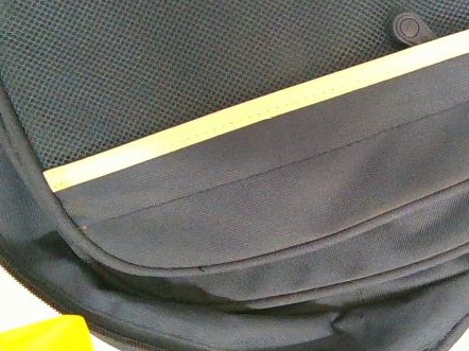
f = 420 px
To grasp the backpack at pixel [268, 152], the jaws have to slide left.
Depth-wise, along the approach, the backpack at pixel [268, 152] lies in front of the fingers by 0.096m.
